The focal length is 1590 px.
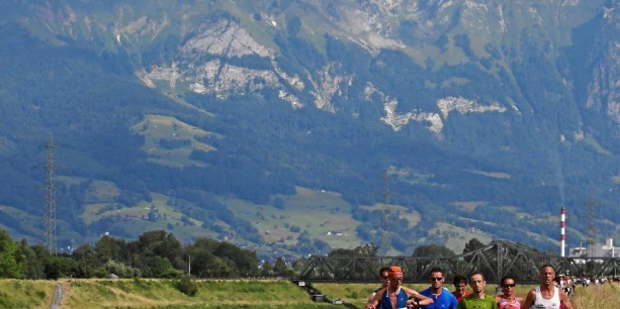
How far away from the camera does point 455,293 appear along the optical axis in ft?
166

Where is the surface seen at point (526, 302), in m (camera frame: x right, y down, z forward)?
(6.64, 4.55, 48.93)

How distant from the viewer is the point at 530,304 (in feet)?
160

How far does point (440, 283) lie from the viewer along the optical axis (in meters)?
48.0

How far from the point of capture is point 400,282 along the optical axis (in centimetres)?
4678

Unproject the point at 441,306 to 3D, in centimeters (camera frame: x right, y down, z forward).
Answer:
(396, 459, 4802)

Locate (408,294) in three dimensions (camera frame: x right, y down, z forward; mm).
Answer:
(2927, 4179, 47532)

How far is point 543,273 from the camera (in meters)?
47.7

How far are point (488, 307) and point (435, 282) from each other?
5.71 feet

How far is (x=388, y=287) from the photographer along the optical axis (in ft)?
156

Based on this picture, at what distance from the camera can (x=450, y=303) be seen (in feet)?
158

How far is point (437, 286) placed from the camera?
47.9 metres

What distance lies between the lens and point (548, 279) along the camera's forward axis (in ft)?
157
